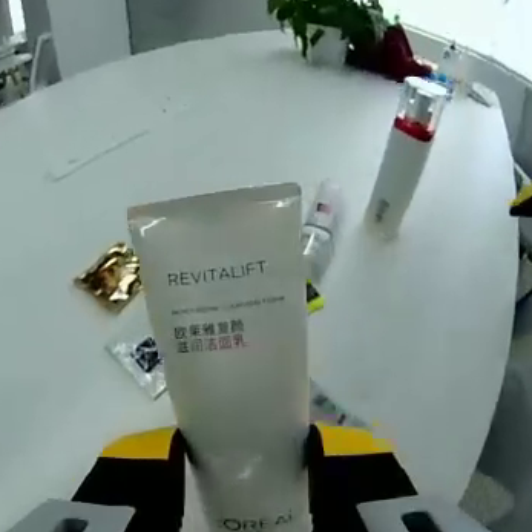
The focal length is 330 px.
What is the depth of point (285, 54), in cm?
88.2
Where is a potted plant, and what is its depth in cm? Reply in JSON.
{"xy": [333, 14], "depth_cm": 63.7}
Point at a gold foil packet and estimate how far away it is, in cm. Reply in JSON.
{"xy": [111, 279], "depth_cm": 28.5}
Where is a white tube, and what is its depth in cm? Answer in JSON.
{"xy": [220, 255], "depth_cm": 8.1}
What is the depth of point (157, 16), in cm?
245.8
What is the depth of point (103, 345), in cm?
24.6
